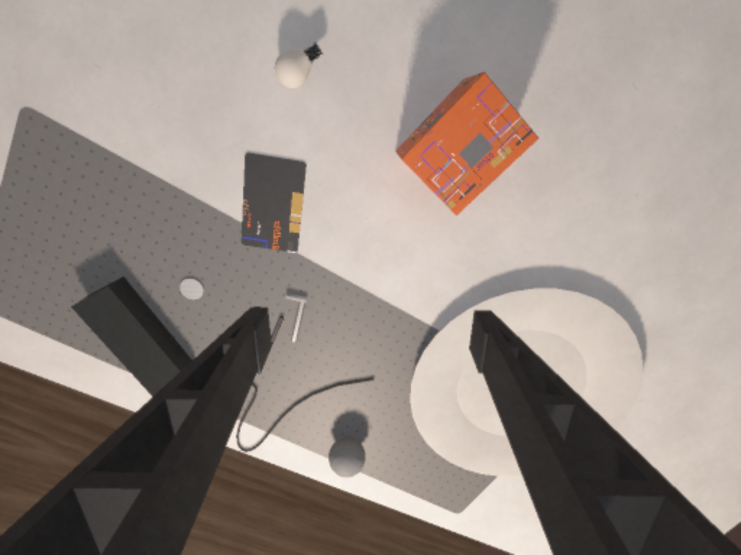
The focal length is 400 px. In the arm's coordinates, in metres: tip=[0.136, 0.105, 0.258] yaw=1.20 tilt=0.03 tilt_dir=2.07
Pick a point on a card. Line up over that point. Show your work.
Card: at (272, 203)
Where the gripper would land: (367, 193)
Error right in the image ≈ -0.087 m
Error up in the image ≈ -0.009 m
Image right, in the arm's axes = (cos(yaw), sin(yaw)) = (cos(1.20), sin(1.20)) = (0.362, 0.932)
Image up, in the arm's axes = (-sin(yaw), cos(yaw)) = (-0.932, 0.362)
Move = error right × image right + error up × image up = -0.087 × (0.362, 0.932) + (-0.009) × (-0.932, 0.362) = (-0.023, -0.084) m
New position = tip + move = (0.136, 0.105) + (-0.023, -0.084) = (0.113, 0.021) m
Length of the move = √((-0.023)² + (-0.084)²) = 0.087 m
Lined up to begin with (within 0.02 m)? 0.087 ≥ 0.02, so no
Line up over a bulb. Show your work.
Bulb: at (295, 65)
Where the gripper would land: (367, 193)
Error right in the image ≈ -0.055 m
Error up in the image ≈ 0.101 m
Image right, in the arm's axes = (cos(yaw), sin(yaw)) = (cos(1.20), sin(1.20)) = (0.362, 0.932)
Image up, in the arm's axes = (-sin(yaw), cos(yaw)) = (-0.932, 0.362)
Move = error right × image right + error up × image up = -0.055 × (0.362, 0.932) + 0.101 × (-0.932, 0.362) = (-0.114, -0.015) m
New position = tip + move = (0.136, 0.105) + (-0.114, -0.015) = (0.022, 0.090) m
Length of the move = √((-0.114)² + (-0.015)²) = 0.115 m
Lined up to begin with (within 0.02 m)? 0.115 ≥ 0.02, so no
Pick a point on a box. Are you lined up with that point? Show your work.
Box: at (466, 142)
Where the gripper would land: (367, 193)
Error right in the image ≈ 0.071 m
Error up in the image ≈ 0.050 m
Image right, in the arm's axes = (cos(yaw), sin(yaw)) = (cos(1.20), sin(1.20)) = (0.362, 0.932)
Image up, in the arm's axes = (-sin(yaw), cos(yaw)) = (-0.932, 0.362)
Move = error right × image right + error up × image up = 0.071 × (0.362, 0.932) + 0.050 × (-0.932, 0.362) = (-0.021, 0.084) m
New position = tip + move = (0.136, 0.105) + (-0.021, 0.084) = (0.115, 0.189) m
Length of the move = √((-0.021)² + 0.084²) = 0.087 m
Lined up (within 0.02 m)? 0.087 ≥ 0.02, so no
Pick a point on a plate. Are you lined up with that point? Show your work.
Plate: at (555, 334)
Where the gripper would land: (367, 193)
Error right in the image ≈ 0.199 m
Error up in the image ≈ -0.144 m
Image right, in the arm's axes = (cos(yaw), sin(yaw)) = (cos(1.20), sin(1.20)) = (0.362, 0.932)
Image up, in the arm's axes = (-sin(yaw), cos(yaw)) = (-0.932, 0.362)
Move = error right × image right + error up × image up = 0.199 × (0.362, 0.932) + (-0.144) × (-0.932, 0.362) = (0.206, 0.133) m
New position = tip + move = (0.136, 0.105) + (0.206, 0.133) = (0.342, 0.238) m
Length of the move = √(0.206² + 0.133²) = 0.245 m
Lined up (within 0.02 m)? 0.245 ≥ 0.02, so no
